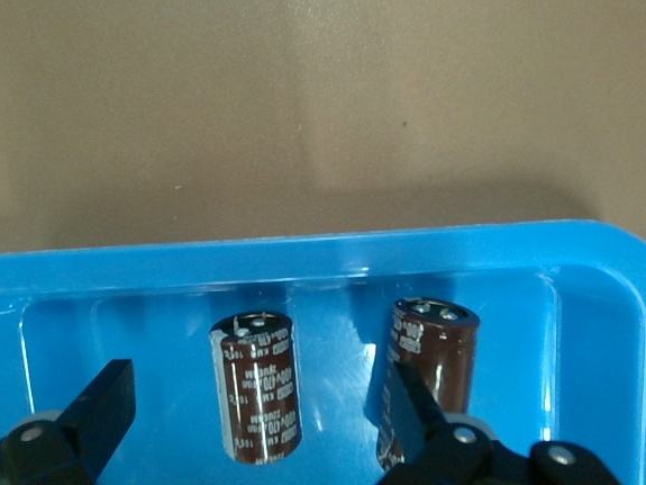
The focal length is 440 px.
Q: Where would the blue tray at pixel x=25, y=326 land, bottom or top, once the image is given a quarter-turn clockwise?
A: top
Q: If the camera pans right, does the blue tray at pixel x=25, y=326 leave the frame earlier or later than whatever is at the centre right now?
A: earlier
